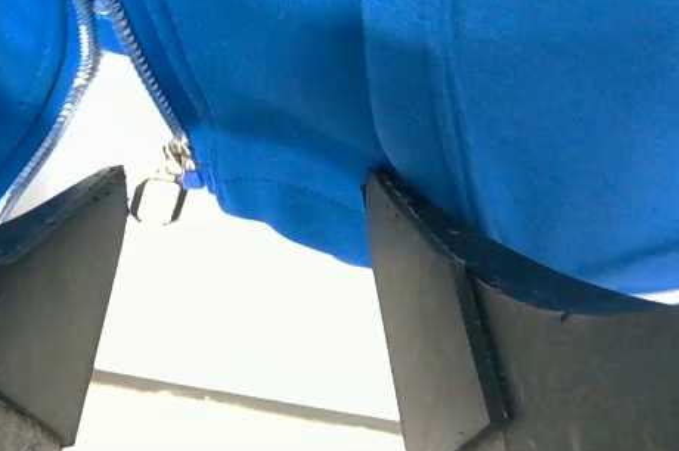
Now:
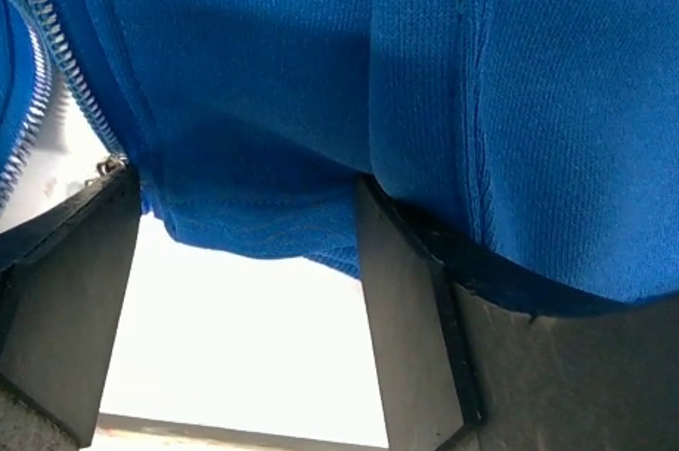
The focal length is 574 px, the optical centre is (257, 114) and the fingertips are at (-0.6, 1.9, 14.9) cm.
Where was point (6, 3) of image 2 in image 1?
out of view
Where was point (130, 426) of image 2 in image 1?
[148, 387]
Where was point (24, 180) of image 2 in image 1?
[69, 133]
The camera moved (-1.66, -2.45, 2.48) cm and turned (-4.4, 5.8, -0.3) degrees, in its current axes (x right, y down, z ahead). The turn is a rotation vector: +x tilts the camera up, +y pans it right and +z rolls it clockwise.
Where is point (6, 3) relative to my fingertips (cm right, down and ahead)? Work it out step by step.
In image 1: out of view, so can't triangulate
Depth ≈ 13.4 cm
Right of the camera = (x − centre x) × depth / focal length = (6 − 257) × 13.4 / 574 = -5.9 cm
Down from the camera = (y − centre y) × depth / focal length = (3 − 114) × 13.4 / 574 = -2.6 cm
Offset = (right, down, depth) − fingertips = (-5.9, -2.6, 13.4) − (-0.6, 1.9, 14.9) = (-5.3, -4.5, -1.5) cm
Is that point where the fingertips would close? no
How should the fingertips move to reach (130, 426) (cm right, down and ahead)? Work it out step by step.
In image 1: (148, 387)
Lens distortion: small
Without the rotation = (148, 387) rotated by (4.4, -5.8, 0.3) degrees = (90, 340)
Shift in y = 340 − 426 = -86 px
Pixels from centre = 340 − 114 = 226 px
Depth = (focal length × move down − pixels from centre × move ahead) / shift = (574 × (-2.45) − 226 × 2.48) / (-86) = (-1406.3 − 560.48) / (-86) = -1966.78 / (-86) = 22.9 cm
Right of the camera = (x − centre x) × depth / focal length = (130 − 257) × 22.9 / 574 = -5.1 cm
Down from the camera = (y − centre y) × depth / focal length = (426 − 114) × 22.9 / 574 = 12.4 cm
Offset = (right, down, depth) − fingertips = (-5.1, 12.4, 22.9) − (-0.6, 1.9, 14.9) = (-4.5, 10.5, 8.0) cm
Is that point where the fingertips would close? no
